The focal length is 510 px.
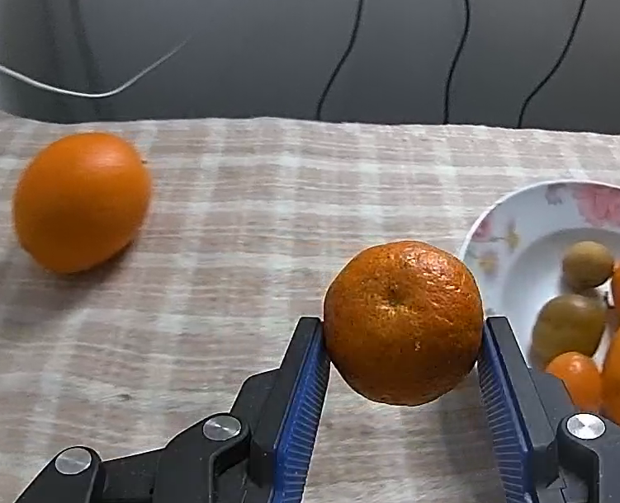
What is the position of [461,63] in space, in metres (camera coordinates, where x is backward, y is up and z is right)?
(-0.441, 0.178, 0.140)

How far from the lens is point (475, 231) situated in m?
0.223

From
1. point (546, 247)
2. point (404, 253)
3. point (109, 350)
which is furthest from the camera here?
point (546, 247)

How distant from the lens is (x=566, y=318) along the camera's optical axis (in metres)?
0.194

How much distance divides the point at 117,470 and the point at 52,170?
0.581ft

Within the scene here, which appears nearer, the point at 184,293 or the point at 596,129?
the point at 184,293

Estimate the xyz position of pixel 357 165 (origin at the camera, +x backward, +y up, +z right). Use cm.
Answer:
(-30.8, 5.3, 2.8)

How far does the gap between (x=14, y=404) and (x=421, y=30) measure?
1.384ft

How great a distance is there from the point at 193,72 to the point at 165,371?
0.342 meters

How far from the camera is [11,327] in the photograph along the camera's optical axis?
219 mm

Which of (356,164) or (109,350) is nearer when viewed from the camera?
(109,350)

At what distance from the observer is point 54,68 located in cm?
46.0

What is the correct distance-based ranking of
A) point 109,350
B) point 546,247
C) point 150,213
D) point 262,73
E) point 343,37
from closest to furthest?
point 109,350, point 546,247, point 150,213, point 343,37, point 262,73

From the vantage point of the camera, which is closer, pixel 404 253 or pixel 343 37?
pixel 404 253

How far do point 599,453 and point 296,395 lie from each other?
0.056m

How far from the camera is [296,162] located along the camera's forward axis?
0.303 meters

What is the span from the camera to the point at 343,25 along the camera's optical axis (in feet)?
1.381

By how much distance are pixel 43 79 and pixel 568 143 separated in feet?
1.600

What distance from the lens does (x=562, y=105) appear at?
46.6 centimetres

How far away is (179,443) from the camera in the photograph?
3.19 inches

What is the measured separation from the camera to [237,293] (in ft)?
0.791

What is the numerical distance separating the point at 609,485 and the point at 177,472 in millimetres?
66

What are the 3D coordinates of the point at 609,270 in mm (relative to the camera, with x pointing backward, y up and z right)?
(-220, -12, 147)
